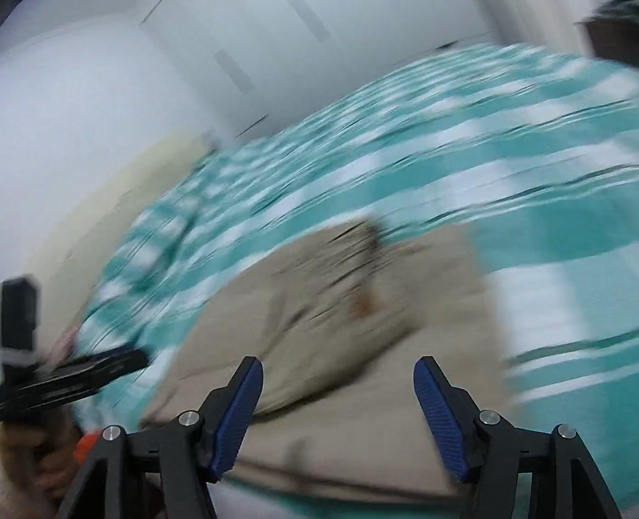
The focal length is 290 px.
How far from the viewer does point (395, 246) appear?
25.2 centimetres

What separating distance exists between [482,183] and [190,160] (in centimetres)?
176.9

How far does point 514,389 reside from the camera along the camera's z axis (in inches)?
4.52

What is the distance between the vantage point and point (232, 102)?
2173 mm

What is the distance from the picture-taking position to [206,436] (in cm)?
6.4

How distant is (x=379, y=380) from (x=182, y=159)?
71.61 inches

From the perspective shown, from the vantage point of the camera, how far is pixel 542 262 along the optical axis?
0.16 meters

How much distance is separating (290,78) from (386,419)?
2429mm

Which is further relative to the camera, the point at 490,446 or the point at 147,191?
the point at 147,191

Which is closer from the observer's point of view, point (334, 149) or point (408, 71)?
point (334, 149)

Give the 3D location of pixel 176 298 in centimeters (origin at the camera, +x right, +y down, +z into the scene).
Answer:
(-34.7, 8.6, 62.4)

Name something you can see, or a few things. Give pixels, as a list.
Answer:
- pants [354, 339]

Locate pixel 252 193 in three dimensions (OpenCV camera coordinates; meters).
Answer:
(-0.206, -0.206, 0.848)

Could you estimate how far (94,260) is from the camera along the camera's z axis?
961 millimetres

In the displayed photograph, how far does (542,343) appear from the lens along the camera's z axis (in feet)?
0.40

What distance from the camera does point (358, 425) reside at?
13.6 cm

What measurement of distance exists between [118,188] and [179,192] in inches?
16.27
